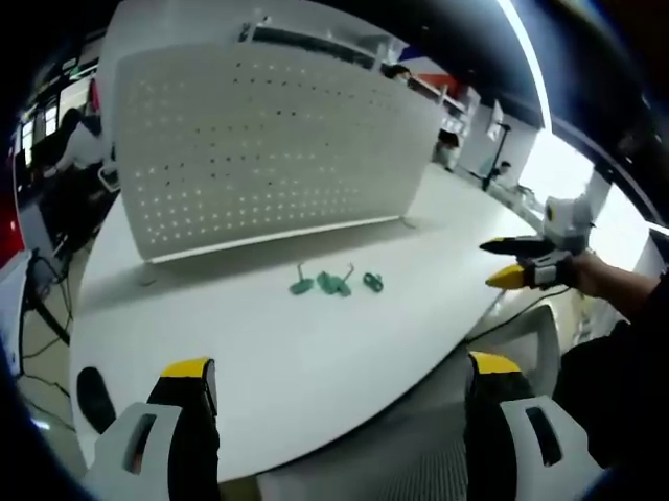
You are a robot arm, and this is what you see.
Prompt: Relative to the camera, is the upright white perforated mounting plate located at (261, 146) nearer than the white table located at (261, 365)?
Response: no

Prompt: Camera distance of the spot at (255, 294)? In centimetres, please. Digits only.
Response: 34.0

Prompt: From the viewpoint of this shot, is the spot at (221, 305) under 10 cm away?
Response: no

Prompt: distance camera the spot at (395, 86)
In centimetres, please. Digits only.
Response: 35.4

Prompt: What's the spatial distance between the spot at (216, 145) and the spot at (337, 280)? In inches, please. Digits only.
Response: 12.2

